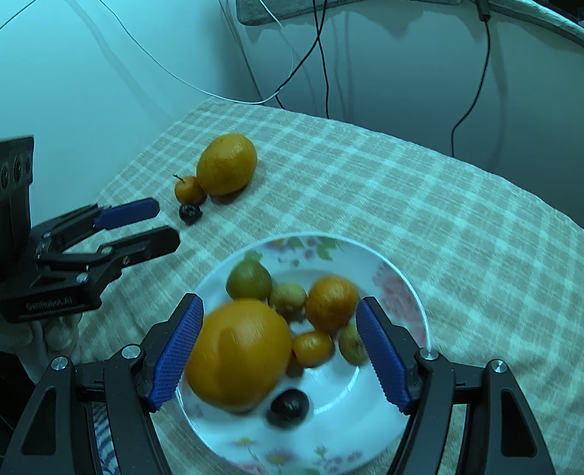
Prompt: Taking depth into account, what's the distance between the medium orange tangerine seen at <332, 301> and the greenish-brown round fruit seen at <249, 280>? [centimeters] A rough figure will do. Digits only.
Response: 6

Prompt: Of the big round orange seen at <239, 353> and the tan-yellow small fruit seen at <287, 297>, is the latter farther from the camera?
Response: yep

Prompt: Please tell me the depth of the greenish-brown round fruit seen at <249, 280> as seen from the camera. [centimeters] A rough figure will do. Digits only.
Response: 18

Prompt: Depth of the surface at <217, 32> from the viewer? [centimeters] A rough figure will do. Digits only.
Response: 42

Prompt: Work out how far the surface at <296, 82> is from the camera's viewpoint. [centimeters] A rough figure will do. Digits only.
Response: 49

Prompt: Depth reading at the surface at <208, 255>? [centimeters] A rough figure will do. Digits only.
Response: 26

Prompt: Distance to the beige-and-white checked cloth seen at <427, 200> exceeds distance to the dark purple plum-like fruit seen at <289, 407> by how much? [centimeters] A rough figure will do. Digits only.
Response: 9

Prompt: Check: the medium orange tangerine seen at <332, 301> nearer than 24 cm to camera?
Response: yep

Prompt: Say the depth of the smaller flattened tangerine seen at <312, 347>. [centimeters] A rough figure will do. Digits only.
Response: 16

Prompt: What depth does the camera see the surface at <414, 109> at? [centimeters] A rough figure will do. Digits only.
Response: 38

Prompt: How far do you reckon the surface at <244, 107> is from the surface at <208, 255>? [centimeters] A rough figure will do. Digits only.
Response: 28

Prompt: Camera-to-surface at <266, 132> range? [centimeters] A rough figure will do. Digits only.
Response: 35

